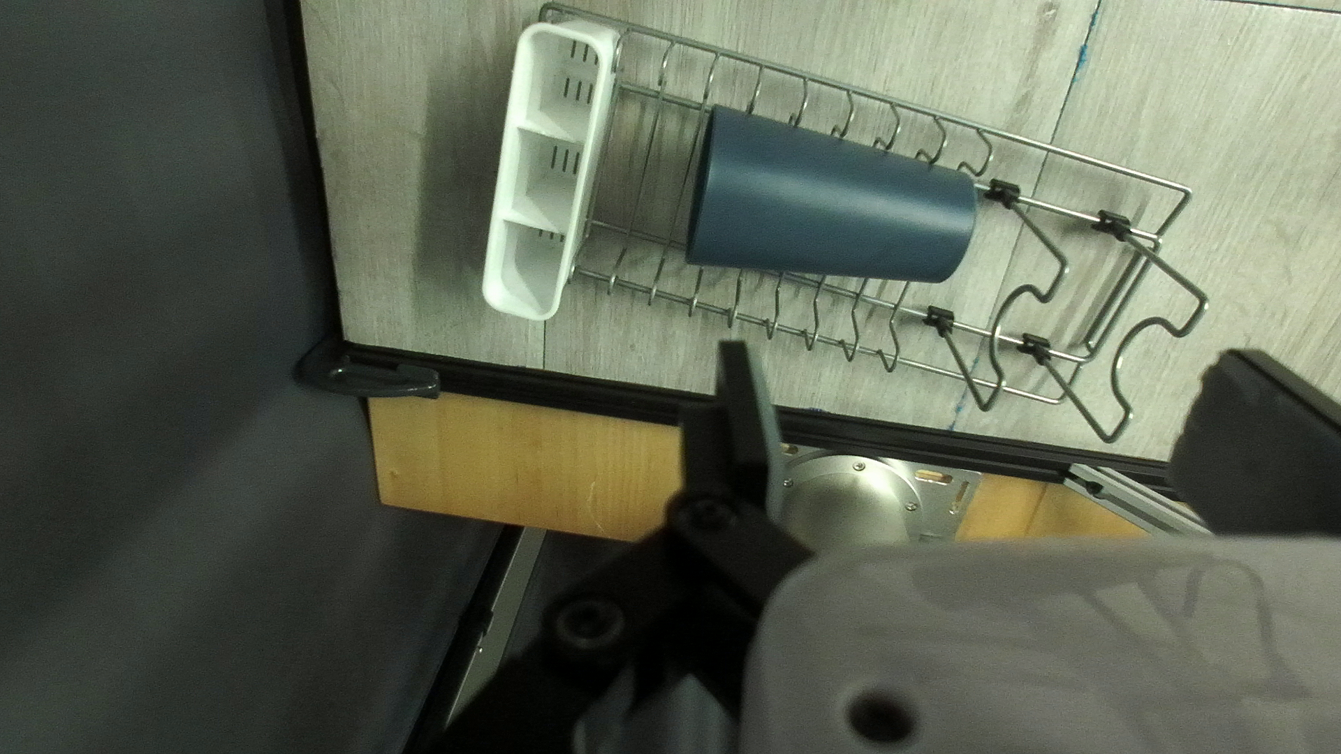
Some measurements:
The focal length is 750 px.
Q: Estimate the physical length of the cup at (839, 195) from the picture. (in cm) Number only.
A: 15.3
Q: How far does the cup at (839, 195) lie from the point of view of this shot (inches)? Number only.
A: 15.7
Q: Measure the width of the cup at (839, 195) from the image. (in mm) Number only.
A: 73
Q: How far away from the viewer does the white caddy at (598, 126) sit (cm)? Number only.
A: 39.6
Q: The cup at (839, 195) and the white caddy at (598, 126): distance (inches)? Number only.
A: 5.2
